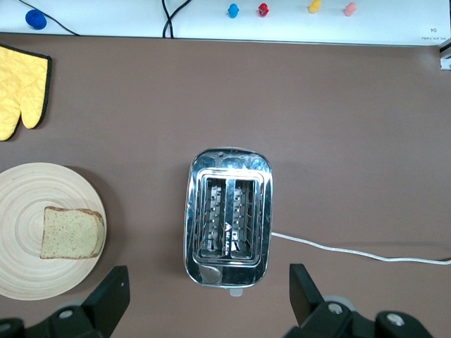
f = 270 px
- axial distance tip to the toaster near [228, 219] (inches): 13
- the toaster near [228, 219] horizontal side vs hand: right
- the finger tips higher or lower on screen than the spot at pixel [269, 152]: lower
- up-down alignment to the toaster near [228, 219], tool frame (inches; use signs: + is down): 3
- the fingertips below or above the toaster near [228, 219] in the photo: below
